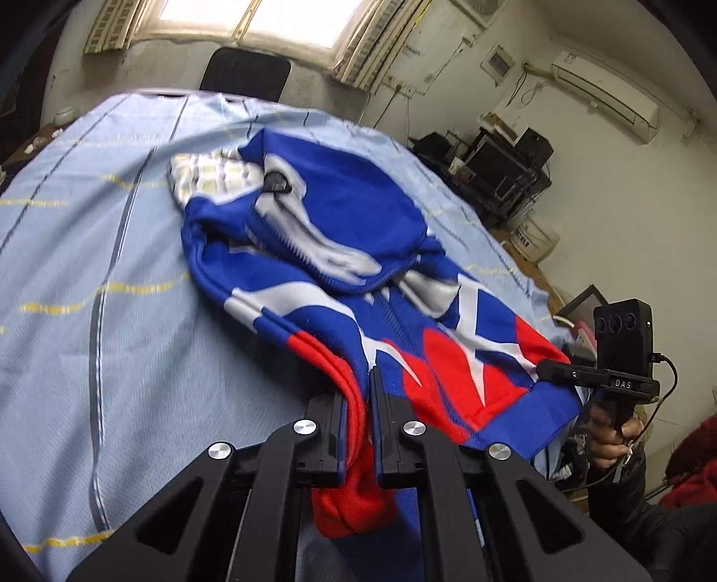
Operator: Which is the far one, the surface at <458, 118> or the surface at <326, 157>?
[A] the surface at <458, 118> [B] the surface at <326, 157>
Robot: A
Operator: how far away is the surface at <504, 331> from the camera in this shot
[A] 29 millimeters [B] 60 millimeters [C] 256 millimeters [D] 124 millimeters
Robot: C
Operator: Please verify whether the lens is less than 400 millimeters from the surface at <436, 284>.
[A] No [B] Yes
Robot: B
Operator: What's the camera depth reading for the surface at <183, 331>?
[A] 16 millimeters [B] 33 millimeters [C] 142 millimeters [D] 69 millimeters
Robot: C
Operator: Compared with the surface at <325, 70>, is the surface at <368, 206> farther from the camera?
[A] Yes [B] No
Robot: B
